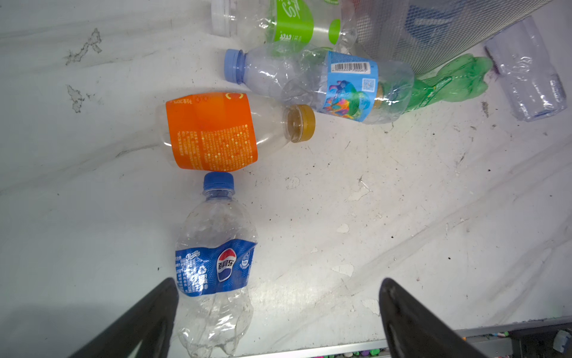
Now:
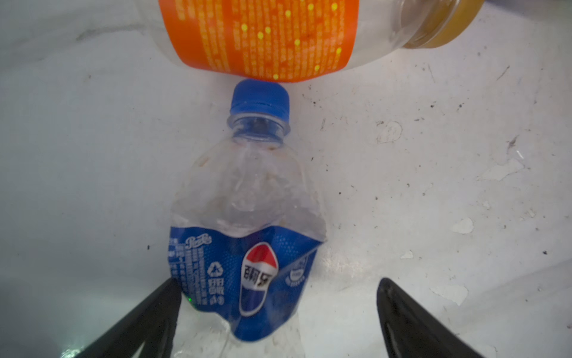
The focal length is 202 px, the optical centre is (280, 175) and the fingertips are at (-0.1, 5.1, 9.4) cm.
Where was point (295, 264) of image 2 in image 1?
[244, 257]
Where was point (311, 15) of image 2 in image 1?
[237, 146]
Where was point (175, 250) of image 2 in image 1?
[180, 262]
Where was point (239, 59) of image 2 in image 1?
[207, 165]
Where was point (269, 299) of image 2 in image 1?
[233, 273]
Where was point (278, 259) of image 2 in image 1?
[236, 253]
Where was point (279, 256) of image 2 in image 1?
[235, 252]
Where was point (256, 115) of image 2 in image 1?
[217, 189]
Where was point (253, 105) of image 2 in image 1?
[214, 184]
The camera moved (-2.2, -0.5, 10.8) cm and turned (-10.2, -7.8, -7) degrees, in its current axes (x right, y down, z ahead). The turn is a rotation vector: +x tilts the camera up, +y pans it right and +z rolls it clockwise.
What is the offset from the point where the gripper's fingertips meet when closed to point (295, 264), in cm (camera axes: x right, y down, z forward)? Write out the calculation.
Same point in image 1: (244, 257)
Lens distortion: small, but non-square pixels can throw off triangulation
Depth by eye ~ 8.9 cm
Right of the camera ~ 0.7 cm
Down from the camera ~ 3.7 cm
From the fingertips = (right, down, depth) - fingertips = (0.7, 3.7, 8.9) - (-0.1, 5.1, 9.4) = (0.8, -1.4, -0.5) cm
Would the fingertips close on that exact spot? maybe
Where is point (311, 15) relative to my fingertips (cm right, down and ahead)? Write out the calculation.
Same point in image 1: (237, 146)
Lens distortion: small
Without the rotation = (237, 146) rotated by (10.2, 7.8, 7) degrees = (270, 105)
Parallax in y = 105 - 15 = 90 px
Pixels from centre = 105 - 175 = -70 px
Depth = (focal length * move down - pixels from centre * move ahead) / parallax = (202 * (-0.5) - (-70) * 10.8) / 90 = (-101 - (-756)) / 90 = 655 / 90 = 7.3 cm
Right of the camera ~ 1.1 cm
Down from the camera ~ -5.4 cm
From the fingertips = (right, down, depth) - fingertips = (1.1, -5.4, 7.3) - (-0.1, 5.1, 9.4) = (1.2, -10.5, -2.1) cm
Would the fingertips close on that exact spot? no
